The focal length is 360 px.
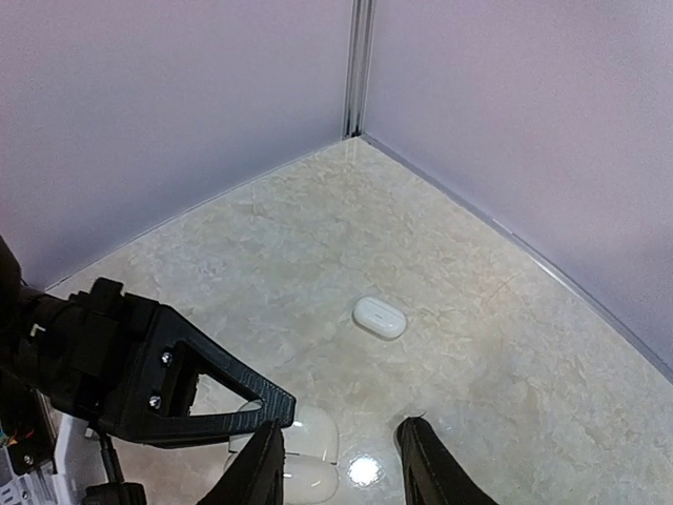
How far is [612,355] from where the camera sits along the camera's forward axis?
1.356 ft

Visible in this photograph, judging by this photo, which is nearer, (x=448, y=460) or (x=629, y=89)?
(x=448, y=460)

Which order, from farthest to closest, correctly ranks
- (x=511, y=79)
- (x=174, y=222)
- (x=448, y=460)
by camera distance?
(x=174, y=222) > (x=511, y=79) > (x=448, y=460)

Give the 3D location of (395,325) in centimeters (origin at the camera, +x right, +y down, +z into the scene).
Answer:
(7.0, 8.9, 42.1)

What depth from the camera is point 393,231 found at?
1.808 feet

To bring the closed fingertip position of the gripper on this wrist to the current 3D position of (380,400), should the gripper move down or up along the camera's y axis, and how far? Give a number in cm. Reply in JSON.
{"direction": "down", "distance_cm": 11.4}

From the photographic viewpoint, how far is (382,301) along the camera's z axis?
46.5 centimetres

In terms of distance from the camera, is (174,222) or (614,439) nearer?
(614,439)

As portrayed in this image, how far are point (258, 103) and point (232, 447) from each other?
1.852 ft

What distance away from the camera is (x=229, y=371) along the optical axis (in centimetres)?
15.4

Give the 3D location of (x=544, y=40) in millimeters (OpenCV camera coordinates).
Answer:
(283, -289, 377)

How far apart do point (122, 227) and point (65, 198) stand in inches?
4.60

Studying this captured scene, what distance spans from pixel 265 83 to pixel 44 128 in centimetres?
36.5

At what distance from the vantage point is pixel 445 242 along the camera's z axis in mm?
543

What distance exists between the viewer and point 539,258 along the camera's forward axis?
21.26 inches

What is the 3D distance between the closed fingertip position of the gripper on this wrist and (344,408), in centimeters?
30.0

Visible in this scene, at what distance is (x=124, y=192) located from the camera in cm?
49.4

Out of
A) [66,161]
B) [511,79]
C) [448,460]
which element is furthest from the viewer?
[511,79]

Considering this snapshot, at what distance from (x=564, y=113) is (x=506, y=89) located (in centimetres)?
9.8

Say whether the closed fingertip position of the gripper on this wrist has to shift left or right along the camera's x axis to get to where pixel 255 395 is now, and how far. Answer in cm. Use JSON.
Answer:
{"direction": "left", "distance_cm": 4.0}

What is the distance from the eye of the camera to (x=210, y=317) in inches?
17.08

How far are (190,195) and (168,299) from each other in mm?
225

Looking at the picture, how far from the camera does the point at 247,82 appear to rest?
538mm

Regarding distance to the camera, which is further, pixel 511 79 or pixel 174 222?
pixel 174 222

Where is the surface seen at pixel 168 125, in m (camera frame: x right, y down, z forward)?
(-0.260, -0.193, 0.487)

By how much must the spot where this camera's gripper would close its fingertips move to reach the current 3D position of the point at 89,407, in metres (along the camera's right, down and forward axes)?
(-0.106, 0.013, 0.023)

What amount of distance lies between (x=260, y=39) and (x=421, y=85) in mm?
292
